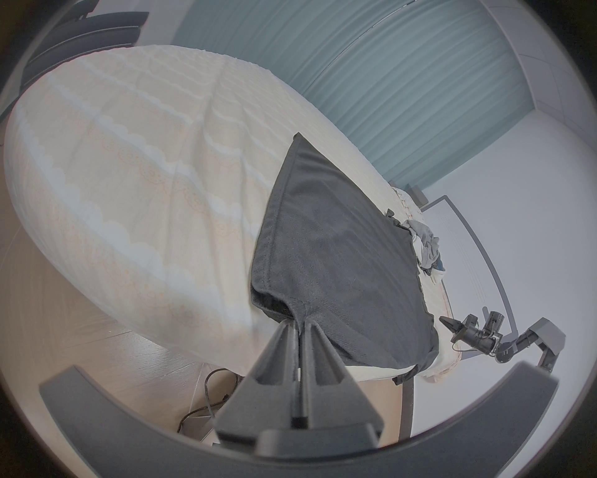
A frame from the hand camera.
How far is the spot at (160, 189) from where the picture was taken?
Approximately 10.3 centimetres.
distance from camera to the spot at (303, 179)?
Around 24.8 centimetres.
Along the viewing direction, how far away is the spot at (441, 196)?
Maybe 147.5 centimetres.
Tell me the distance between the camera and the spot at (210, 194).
I'd say 13.4 centimetres.
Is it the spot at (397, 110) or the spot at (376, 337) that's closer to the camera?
Going with the spot at (376, 337).
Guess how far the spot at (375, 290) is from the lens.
It's roughly 23.6 centimetres from the lens.
